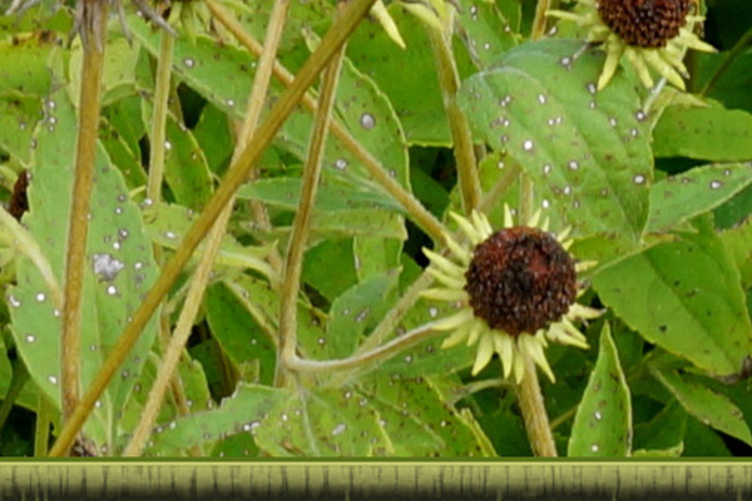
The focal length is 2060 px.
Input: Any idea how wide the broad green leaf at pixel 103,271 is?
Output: 0.7 inches
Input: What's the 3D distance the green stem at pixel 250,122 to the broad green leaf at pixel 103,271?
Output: 1.1 inches
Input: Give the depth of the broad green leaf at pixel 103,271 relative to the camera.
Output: 10.7 inches
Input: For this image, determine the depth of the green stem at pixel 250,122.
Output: 10.5 inches
